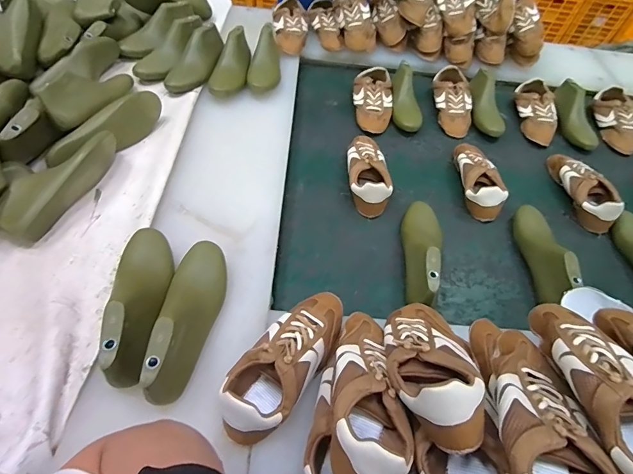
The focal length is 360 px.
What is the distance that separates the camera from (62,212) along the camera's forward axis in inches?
25.88

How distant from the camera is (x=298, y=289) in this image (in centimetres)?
67.8

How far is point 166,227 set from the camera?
0.659 metres

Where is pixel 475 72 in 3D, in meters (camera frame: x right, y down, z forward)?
(0.497, -0.518, 1.137)

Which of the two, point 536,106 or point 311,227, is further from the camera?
point 536,106

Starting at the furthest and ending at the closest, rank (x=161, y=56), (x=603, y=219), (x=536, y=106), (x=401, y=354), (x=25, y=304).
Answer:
(x=536, y=106), (x=161, y=56), (x=603, y=219), (x=25, y=304), (x=401, y=354)

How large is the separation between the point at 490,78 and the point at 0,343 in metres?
1.226

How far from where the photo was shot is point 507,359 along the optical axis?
43.7 cm

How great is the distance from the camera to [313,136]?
3.067 feet

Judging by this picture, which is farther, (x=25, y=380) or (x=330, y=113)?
(x=330, y=113)

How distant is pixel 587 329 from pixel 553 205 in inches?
20.42

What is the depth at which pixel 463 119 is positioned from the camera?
99.3 cm

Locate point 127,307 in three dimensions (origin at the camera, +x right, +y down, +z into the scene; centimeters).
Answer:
(-25.3, 9.5, 48.6)

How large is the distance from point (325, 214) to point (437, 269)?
0.261 meters

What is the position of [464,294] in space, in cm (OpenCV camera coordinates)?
(28.5, 11.2, 70.0)

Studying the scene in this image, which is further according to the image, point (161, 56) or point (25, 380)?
point (161, 56)

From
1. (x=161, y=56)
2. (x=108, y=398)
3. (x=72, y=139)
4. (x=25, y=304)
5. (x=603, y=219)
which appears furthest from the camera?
(x=161, y=56)

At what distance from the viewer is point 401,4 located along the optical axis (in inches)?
42.73

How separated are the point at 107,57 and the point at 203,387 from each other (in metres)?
0.842

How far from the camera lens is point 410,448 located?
1.333ft

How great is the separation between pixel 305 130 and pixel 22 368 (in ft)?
2.435

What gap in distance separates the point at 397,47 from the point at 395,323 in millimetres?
948

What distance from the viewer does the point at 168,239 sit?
0.642m
